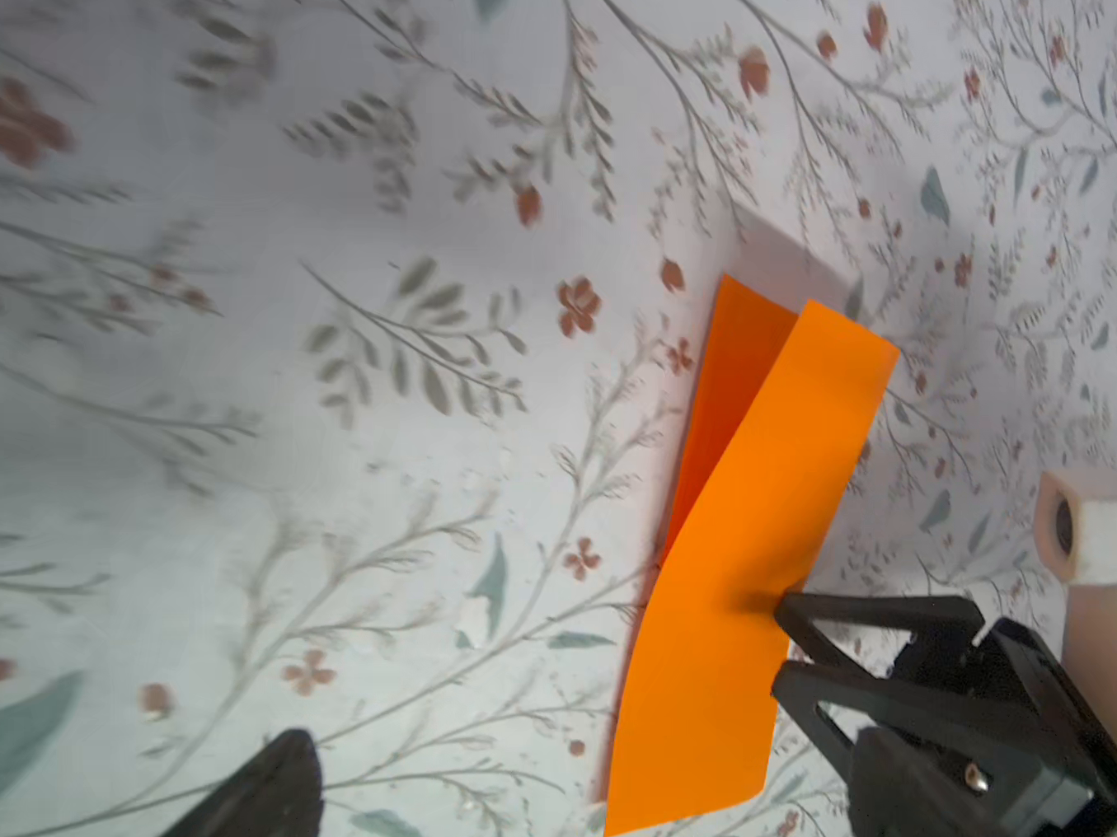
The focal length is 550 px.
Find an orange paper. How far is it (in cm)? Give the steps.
Location: (695, 725)
Edges: (689, 815), (813, 304)
Size in the image = √((813 - 689)² + (815 - 304)²) = 526 px
Real size ≈ 21.0 cm
Distance from the camera = focal length · real size / size in the image = 550 · 21.0 / 526 = 22.0 cm
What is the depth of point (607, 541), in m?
0.196
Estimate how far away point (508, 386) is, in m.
0.167
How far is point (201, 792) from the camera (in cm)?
14.1
